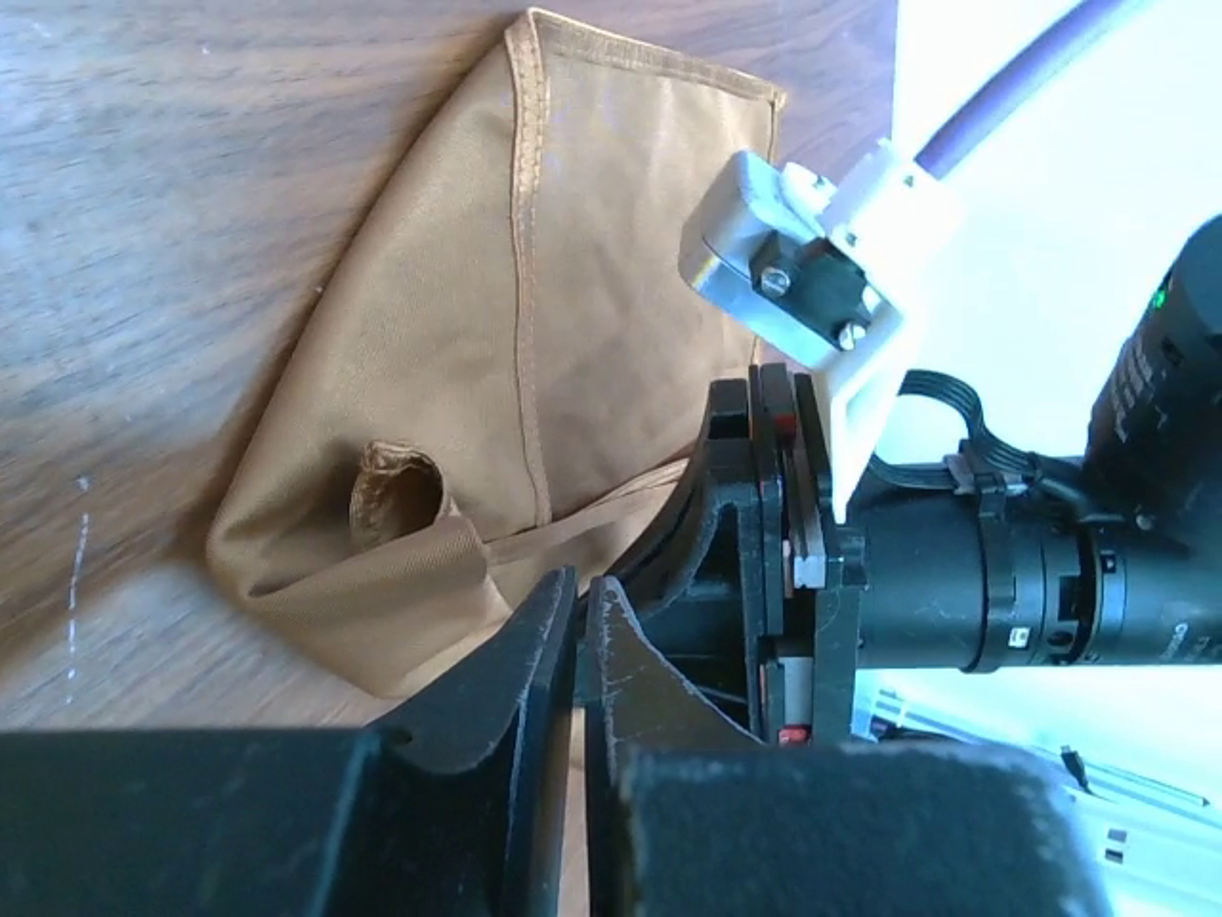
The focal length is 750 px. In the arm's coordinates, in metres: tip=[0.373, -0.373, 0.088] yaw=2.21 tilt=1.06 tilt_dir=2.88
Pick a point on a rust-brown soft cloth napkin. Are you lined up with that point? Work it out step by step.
Rust-brown soft cloth napkin: pixel (482, 419)
Going straight down, the gripper lands at: (436, 542)
Gap right in the image ≈ 0.049 m
Gap up in the image ≈ 0.016 m
Image right, in the arm's axes = (cos(yaw), sin(yaw)) = (cos(2.21), sin(2.21)) = (-0.597, 0.803)
Image up, in the arm's axes = (-sin(yaw), cos(yaw)) = (-0.803, -0.597)
Move = gap right × image right + gap up × image up = 0.049 × (-0.597, 0.803) + 0.016 × (-0.803, -0.597) = (-0.042, 0.030) m
Goal = tip + move = (0.373, -0.373) + (-0.042, 0.030) = (0.331, -0.343) m
Length of the move = √((-0.042)² + 0.030²) = 0.052 m
Lined up (within 0.02 m)? 0.052 ≥ 0.02, so no
